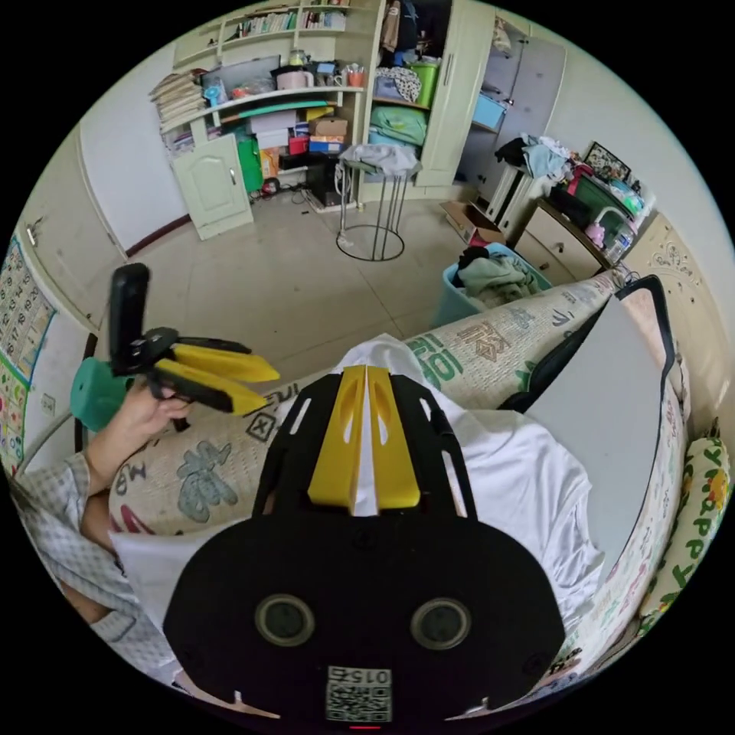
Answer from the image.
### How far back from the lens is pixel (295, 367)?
812 millimetres

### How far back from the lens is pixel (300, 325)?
894 millimetres

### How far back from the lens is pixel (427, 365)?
288 millimetres

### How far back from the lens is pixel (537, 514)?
193 millimetres

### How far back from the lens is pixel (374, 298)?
992 millimetres

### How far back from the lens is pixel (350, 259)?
1108 millimetres

